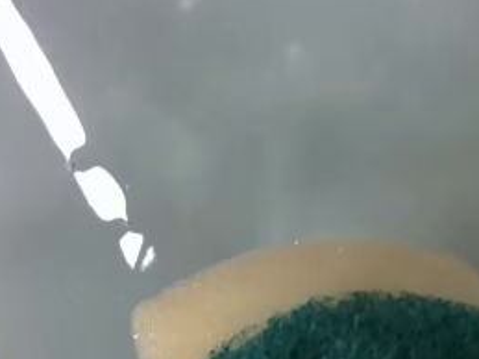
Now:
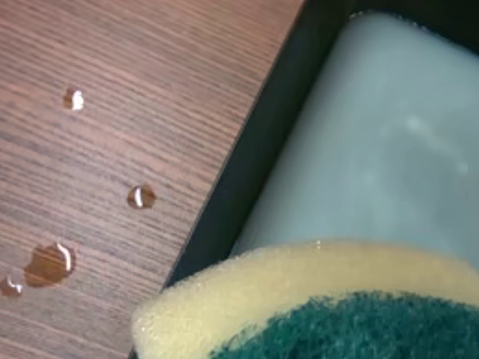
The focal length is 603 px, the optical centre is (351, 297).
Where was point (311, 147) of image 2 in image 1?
out of view
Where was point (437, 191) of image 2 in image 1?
[151, 50]
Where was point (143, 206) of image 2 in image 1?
out of view
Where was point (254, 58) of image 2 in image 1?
out of view
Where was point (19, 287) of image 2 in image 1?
out of view
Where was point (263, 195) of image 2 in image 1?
out of view
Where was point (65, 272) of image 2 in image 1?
out of view
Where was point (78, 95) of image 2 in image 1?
out of view
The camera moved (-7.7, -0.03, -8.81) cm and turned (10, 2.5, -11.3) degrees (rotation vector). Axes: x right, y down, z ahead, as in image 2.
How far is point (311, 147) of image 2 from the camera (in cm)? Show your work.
In image 1: out of view, so can't triangulate
Estimated depth ≈ 23.3 cm
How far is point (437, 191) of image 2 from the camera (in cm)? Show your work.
In image 1: (151, 50)
Lens distortion: small
Without the rotation = (151, 50) rotated by (-10, -2.5, 11.3) degrees = (174, 128)
Parallax in x = 174 − 437 = -263 px
Pixels from centre = 174 − 351 = -177 px
Depth = (focal length × move right − pixels from centre × move ahead) ÷ parallax = (603 × (-7.7) − (-177) × (-8.81)) ÷ (-263) = (-4643.1 − 1559.37) ÷ (-263) = -6202.47 ÷ (-263) = 23.6 cm
